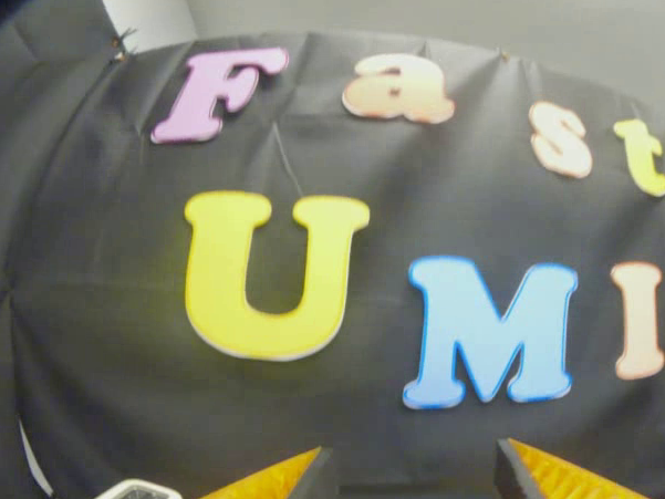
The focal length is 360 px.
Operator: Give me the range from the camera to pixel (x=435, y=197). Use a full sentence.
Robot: Seen from the camera, pixel (x=435, y=197) lies at a depth of 67.5 cm.
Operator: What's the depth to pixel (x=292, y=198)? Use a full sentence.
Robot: Relative to the camera, pixel (x=292, y=198) sits at a depth of 68.0 cm.
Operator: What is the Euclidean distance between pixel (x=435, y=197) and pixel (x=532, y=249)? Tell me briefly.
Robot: Straight-line distance, pixel (x=435, y=197) to pixel (x=532, y=249): 23.8 cm.
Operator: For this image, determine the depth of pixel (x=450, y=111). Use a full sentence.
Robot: Measured from the camera, pixel (x=450, y=111) is 72.9 cm away.
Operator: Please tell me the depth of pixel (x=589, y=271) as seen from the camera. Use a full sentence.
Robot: The distance between the camera and pixel (x=589, y=271) comes out to 62.2 cm.
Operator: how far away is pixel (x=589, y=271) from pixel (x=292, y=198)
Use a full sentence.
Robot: Measured point to point, pixel (x=292, y=198) and pixel (x=589, y=271) are 65.4 cm apart.
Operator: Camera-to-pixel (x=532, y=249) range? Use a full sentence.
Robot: The distance between the camera and pixel (x=532, y=249) comes out to 64.3 cm.
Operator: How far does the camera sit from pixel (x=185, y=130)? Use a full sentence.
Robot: The distance between the camera and pixel (x=185, y=130) comes out to 73.1 cm.
